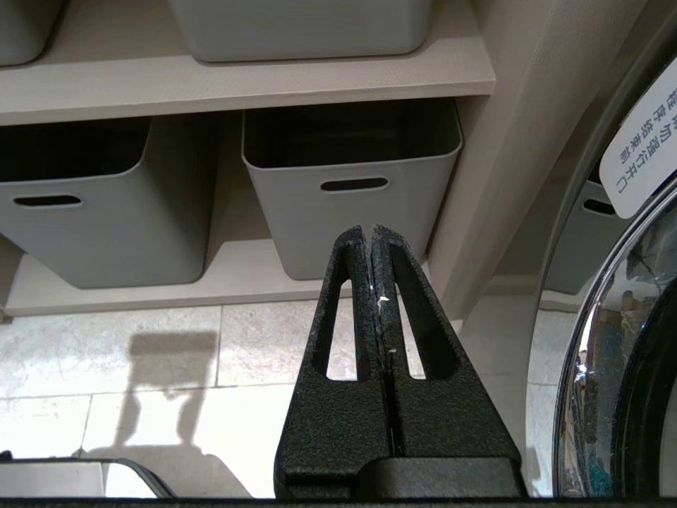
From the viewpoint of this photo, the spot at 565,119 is 39.3 centimetres away.
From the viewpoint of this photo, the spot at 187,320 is 80.4 centimetres away.
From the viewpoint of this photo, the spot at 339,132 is 87.1 centimetres away.
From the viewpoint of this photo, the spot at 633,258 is 24.3 centimetres away.
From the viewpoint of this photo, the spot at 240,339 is 78.7 centimetres away.
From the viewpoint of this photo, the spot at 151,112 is 44.2 centimetres away.
